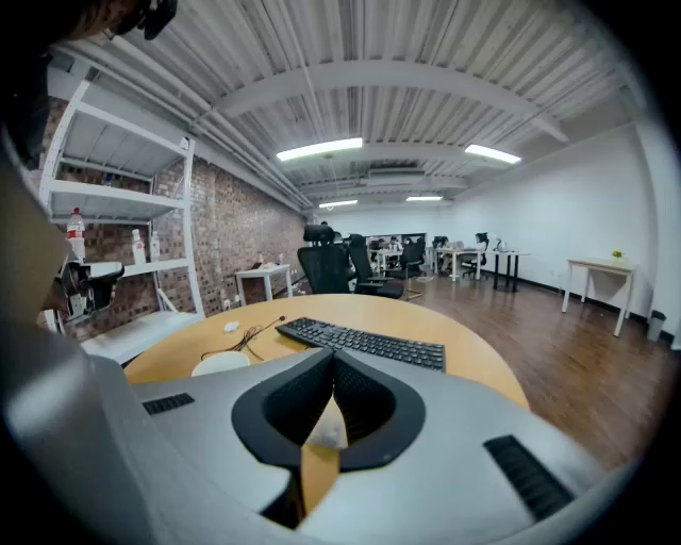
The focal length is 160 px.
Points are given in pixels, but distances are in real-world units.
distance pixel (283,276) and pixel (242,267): 1.34 m
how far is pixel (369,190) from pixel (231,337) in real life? 4.82 m
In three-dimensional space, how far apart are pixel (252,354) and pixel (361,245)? 1.84 m
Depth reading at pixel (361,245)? 2.05 m
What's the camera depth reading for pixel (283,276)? 3.67 m
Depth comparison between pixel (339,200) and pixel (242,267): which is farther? pixel (339,200)
